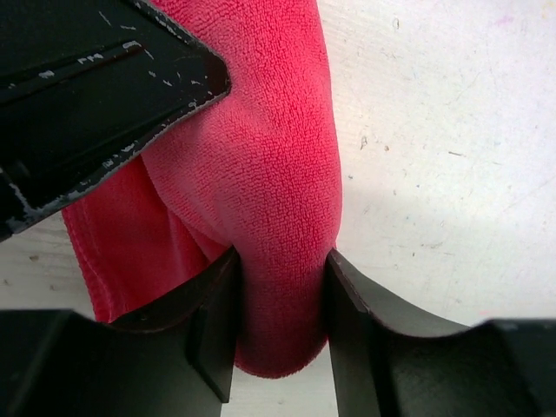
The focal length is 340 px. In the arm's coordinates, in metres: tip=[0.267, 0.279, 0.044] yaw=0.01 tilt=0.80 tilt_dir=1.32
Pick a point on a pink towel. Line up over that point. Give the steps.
Pink towel: pixel (244, 175)
Where the gripper would land: (281, 255)
Error right in the image ≈ -0.020 m
Error up in the image ≈ 0.034 m
Image right, in the arm's axes = (cos(yaw), sin(yaw)) = (cos(0.01), sin(0.01)) = (1.000, 0.010)
Image up, in the arm's axes = (-sin(yaw), cos(yaw)) = (-0.010, 1.000)
Move = error right × image right + error up × image up = -0.020 × (1.000, 0.010) + 0.034 × (-0.010, 1.000) = (-0.020, 0.034) m
New position = tip + move = (0.267, 0.279) + (-0.020, 0.034) = (0.247, 0.313) m
Length of the move = √((-0.020)² + 0.034²) = 0.039 m
Lined up before moving (within 0.02 m)? 0.039 ≥ 0.02, so no
